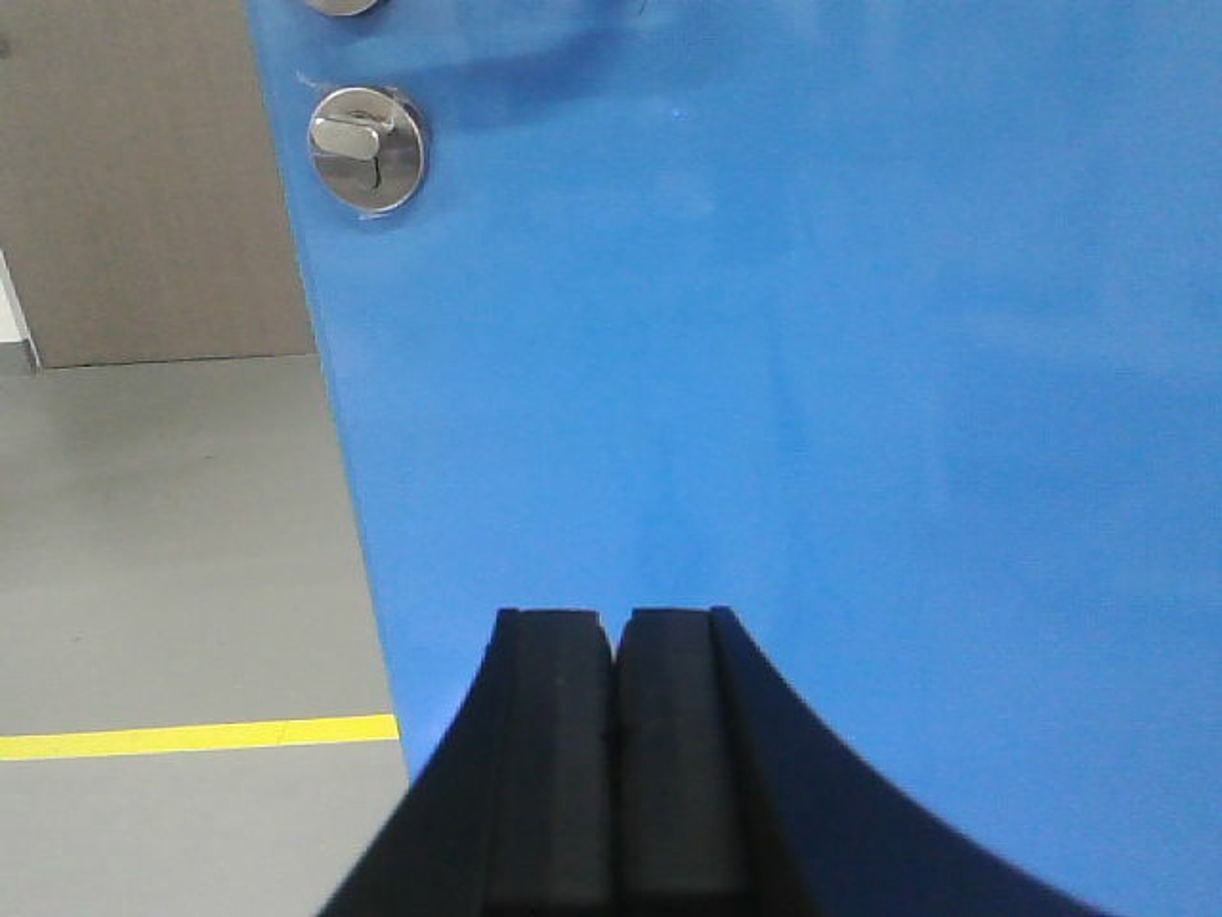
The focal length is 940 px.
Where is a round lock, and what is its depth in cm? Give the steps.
Pixel: (367, 132)
Endpoints: (367, 88), (367, 213)
Size in pixels = 213 − 88 = 125 px
Physical size ≈ 5.1 cm
Depth = focal length × physical size / size in pixels = 940 × 5.1 / 125 = 38.4 cm
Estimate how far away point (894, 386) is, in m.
0.423
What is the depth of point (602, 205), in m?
0.402
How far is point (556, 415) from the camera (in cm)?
44.6
